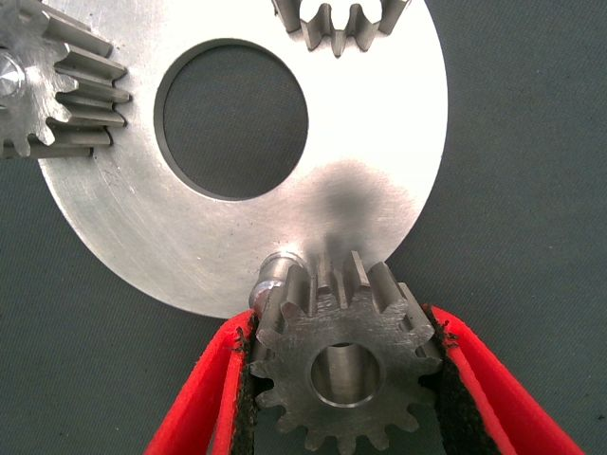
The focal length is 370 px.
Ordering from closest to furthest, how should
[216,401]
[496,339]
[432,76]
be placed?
[216,401]
[432,76]
[496,339]

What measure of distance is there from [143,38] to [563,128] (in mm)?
137

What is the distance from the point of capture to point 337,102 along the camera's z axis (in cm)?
11.4

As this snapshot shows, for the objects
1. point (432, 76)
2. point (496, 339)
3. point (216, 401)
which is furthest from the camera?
point (496, 339)

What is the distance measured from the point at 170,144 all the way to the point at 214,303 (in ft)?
0.191

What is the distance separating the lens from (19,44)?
0.087 meters

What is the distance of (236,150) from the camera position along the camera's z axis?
124 millimetres

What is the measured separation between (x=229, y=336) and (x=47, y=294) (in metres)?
0.105

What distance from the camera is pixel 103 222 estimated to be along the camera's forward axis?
0.128 m

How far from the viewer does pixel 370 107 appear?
0.114 m

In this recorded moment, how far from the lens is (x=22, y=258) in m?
0.137

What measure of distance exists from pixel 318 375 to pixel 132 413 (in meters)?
0.113

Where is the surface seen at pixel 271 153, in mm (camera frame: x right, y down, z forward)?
(-12, -27, 123)

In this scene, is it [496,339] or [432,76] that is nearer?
[432,76]

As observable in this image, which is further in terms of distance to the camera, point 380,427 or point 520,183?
point 520,183

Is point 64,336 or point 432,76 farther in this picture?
point 64,336

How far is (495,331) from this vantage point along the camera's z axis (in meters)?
0.135

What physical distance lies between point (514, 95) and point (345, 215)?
0.219 feet

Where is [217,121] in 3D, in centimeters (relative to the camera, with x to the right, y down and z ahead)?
(-3.0, -3.8, 12.2)

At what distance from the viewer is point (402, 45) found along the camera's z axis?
110 millimetres

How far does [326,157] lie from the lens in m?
0.119

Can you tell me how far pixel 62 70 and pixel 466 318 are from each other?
0.147m

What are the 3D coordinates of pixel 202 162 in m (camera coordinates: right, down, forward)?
(-0.036, -0.025, 0.126)
